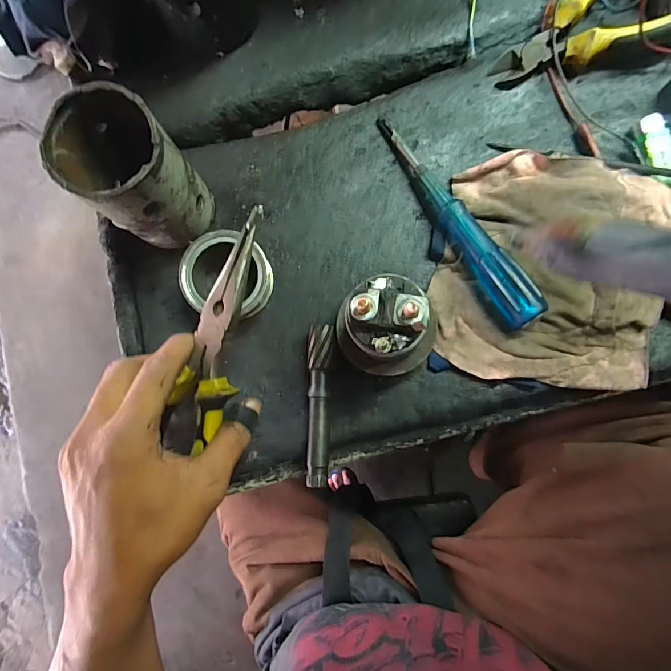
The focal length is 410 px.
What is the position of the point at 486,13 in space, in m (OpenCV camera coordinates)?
(0.120, -0.255, 0.326)

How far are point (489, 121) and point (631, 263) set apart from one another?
0.229 metres

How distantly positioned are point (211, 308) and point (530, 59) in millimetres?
301

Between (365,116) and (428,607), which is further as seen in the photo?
(428,607)

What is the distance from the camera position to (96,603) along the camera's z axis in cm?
22.9

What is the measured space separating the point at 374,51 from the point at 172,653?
55.92 inches

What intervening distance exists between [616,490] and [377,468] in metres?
0.858

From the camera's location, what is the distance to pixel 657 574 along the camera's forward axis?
279mm

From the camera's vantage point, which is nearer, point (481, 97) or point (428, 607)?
point (481, 97)

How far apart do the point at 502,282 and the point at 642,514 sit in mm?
184

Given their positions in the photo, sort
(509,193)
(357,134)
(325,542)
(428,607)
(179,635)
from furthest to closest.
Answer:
(179,635), (325,542), (428,607), (357,134), (509,193)

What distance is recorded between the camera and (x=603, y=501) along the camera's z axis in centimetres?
30.6

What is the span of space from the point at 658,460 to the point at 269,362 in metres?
0.285

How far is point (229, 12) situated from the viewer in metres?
0.314

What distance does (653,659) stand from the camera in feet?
1.026

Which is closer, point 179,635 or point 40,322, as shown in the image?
point 179,635

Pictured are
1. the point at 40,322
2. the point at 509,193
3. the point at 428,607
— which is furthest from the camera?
the point at 40,322

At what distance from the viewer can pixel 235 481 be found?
33.5cm

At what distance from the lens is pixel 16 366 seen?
126.1cm

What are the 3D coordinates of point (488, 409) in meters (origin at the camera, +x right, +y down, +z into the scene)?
(0.116, 0.056, 0.311)

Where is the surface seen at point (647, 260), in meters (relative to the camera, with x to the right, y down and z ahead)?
(0.108, -0.026, 0.142)

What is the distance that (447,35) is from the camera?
1.082ft

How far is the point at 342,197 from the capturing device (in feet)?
1.094
